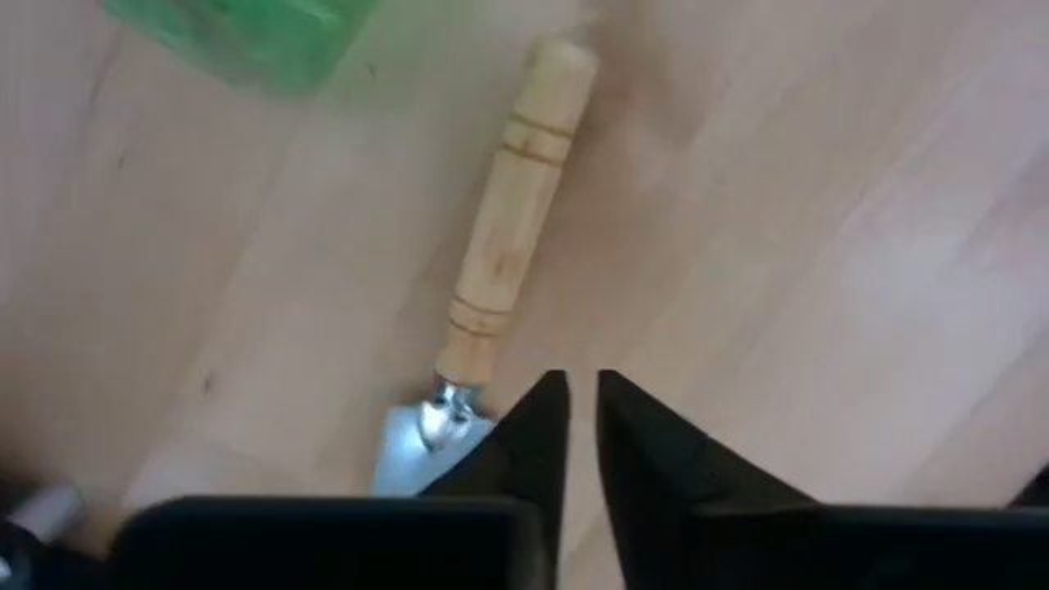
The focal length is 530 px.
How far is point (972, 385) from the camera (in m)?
0.19
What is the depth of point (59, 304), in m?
0.15
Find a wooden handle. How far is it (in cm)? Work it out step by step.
Position in the image: (563, 66)
Endpoints: (452, 380), (570, 45)
Apparent size = sqrt((570 - 452)**2 + (380 - 45)**2) = 355 px
Actual size ~ 9.3 cm
Depth = focal length * actual size / apparent size = 530 * 9.3 / 355 = 13.9 cm
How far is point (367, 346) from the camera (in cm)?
16.0
